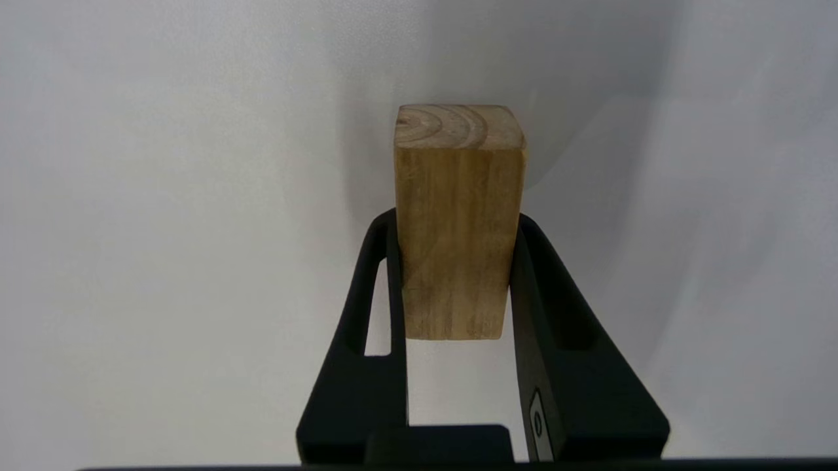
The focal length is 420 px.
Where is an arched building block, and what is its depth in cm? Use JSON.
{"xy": [458, 222], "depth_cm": 10.1}
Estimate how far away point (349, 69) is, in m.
0.116
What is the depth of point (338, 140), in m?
0.127
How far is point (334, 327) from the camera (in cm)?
16.9
